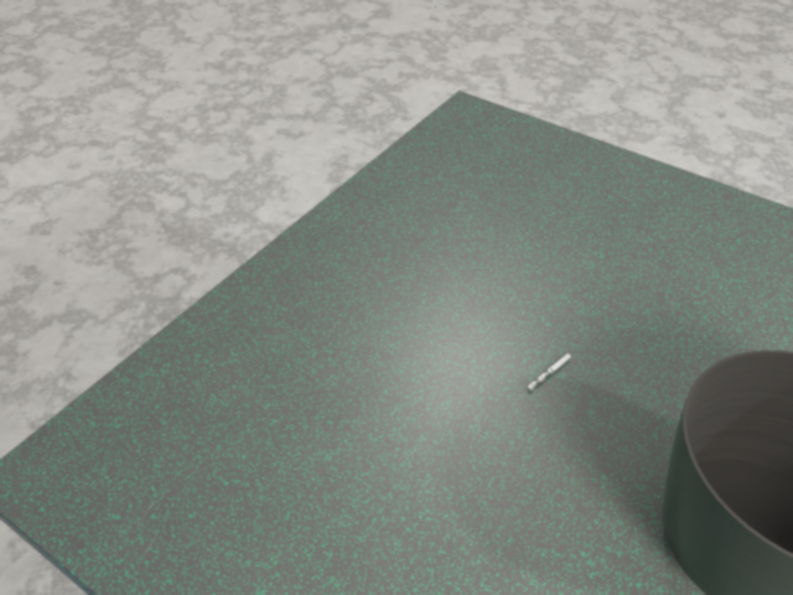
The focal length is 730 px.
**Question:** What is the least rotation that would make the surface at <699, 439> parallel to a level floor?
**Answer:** 80 deg

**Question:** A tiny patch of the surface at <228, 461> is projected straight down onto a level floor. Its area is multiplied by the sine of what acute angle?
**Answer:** 90 deg

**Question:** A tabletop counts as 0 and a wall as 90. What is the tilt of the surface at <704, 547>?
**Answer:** 81 deg

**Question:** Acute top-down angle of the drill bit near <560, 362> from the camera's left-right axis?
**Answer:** 43 deg

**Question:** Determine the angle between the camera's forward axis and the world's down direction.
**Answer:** 45 deg

